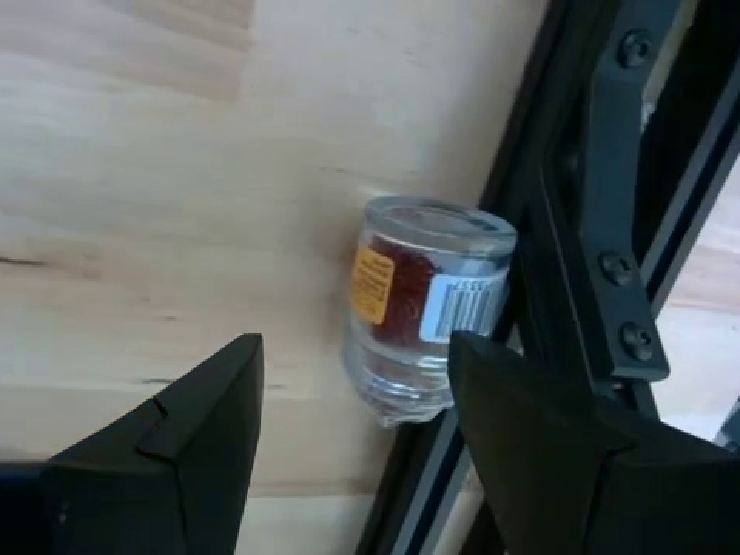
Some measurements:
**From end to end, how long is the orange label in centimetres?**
1.9 centimetres.

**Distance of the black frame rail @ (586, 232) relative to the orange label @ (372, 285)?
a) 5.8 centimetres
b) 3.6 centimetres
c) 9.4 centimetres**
a

